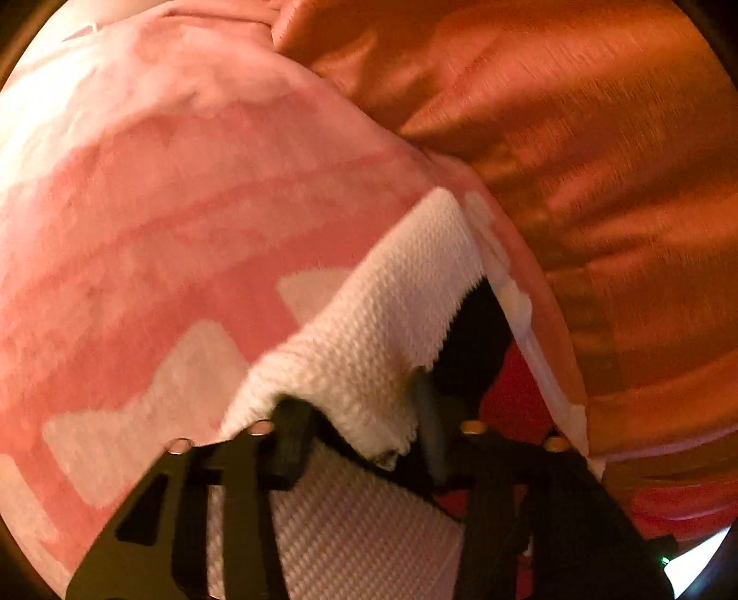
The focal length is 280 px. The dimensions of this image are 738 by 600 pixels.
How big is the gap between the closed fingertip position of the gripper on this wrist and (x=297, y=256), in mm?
70

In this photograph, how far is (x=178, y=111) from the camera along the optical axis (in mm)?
119

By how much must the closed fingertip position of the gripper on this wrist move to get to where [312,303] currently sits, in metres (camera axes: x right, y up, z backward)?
(-0.029, 0.033, -0.010)

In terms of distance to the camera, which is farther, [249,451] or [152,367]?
[152,367]

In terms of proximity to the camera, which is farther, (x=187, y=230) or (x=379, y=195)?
(x=379, y=195)

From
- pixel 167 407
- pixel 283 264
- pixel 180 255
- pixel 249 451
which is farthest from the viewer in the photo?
pixel 283 264

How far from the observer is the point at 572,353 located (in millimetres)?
294

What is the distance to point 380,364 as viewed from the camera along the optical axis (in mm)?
106

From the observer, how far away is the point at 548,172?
187mm

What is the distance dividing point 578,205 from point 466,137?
0.387ft

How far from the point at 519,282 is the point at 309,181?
0.734 ft

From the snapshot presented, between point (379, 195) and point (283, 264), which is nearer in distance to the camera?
point (283, 264)

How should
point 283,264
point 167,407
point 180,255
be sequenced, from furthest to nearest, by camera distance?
point 283,264 → point 180,255 → point 167,407

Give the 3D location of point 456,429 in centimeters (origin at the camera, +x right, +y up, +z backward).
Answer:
(2.6, -3.9, -7.5)

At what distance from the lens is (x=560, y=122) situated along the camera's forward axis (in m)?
0.142

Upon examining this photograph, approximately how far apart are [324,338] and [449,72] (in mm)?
223

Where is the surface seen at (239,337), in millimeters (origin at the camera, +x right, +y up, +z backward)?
(-58, -16, -115)

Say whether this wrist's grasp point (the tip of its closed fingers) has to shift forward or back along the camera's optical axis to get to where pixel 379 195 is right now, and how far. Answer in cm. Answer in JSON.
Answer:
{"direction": "forward", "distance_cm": 6.0}

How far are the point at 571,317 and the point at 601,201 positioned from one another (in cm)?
16.3

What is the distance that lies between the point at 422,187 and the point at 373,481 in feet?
0.702

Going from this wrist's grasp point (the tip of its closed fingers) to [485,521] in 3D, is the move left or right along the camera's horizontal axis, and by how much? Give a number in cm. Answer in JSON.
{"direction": "right", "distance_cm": 2.6}

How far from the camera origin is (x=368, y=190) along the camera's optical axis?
186mm

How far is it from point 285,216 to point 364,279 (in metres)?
0.064

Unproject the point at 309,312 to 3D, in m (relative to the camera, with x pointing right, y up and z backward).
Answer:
(-0.030, -0.006, -0.138)

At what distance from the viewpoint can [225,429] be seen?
0.095 meters

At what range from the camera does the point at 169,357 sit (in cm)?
9.5

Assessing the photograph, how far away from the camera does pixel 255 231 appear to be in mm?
133
